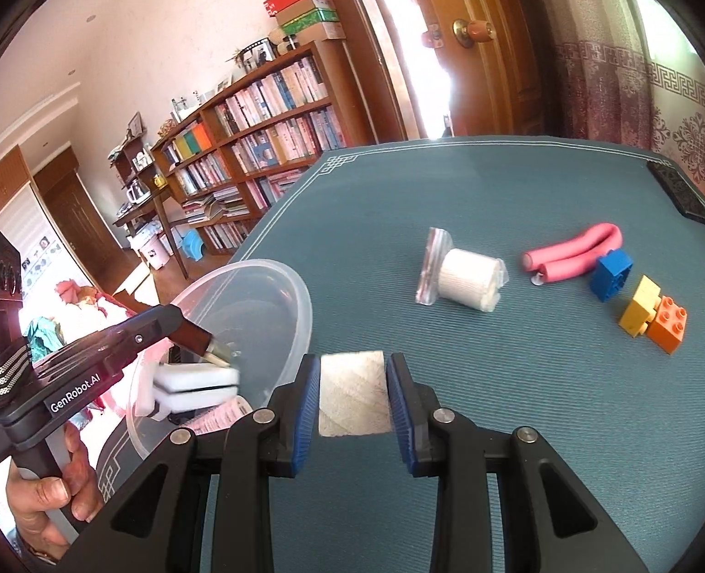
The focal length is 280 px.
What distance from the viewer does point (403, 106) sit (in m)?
1.106

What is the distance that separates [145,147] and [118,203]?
1425mm

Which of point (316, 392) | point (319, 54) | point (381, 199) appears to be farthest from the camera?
point (319, 54)

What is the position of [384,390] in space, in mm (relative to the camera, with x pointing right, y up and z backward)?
(13, -41, -106)

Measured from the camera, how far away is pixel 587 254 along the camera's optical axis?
0.563 ft

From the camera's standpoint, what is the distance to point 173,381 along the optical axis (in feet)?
0.545

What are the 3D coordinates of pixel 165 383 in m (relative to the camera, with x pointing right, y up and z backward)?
(-0.139, -0.071, -0.167)

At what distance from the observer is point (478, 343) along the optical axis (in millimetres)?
180

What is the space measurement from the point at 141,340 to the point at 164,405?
3.29 inches

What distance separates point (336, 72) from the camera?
0.894 m

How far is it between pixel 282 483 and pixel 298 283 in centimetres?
15.7

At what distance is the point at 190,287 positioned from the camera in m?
0.294

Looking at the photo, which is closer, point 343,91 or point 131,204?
point 343,91

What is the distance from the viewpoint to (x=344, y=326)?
230 mm

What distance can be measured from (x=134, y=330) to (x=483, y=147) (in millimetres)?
503

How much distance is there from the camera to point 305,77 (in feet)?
3.132

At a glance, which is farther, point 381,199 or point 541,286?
point 381,199

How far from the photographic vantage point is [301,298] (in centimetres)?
21.8

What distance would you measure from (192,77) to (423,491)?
212.5 cm

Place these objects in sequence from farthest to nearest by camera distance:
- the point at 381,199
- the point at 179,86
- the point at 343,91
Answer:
1. the point at 179,86
2. the point at 343,91
3. the point at 381,199

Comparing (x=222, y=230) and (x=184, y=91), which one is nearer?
(x=184, y=91)

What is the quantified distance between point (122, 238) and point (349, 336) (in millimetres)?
4690

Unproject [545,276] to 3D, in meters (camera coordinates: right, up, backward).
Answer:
(0.150, 0.008, -0.181)
